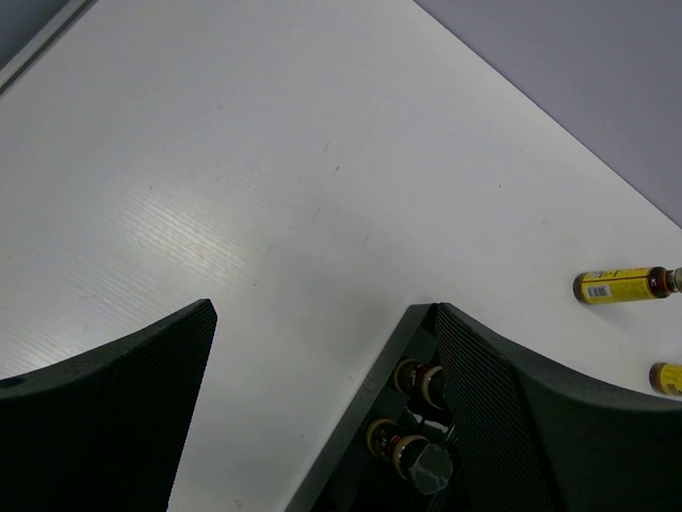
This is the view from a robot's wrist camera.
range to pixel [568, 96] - 22 inches.
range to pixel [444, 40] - 22 inches.
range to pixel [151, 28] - 17 inches.
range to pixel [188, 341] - 5 inches.
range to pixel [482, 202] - 21 inches.
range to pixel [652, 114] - 20 inches.
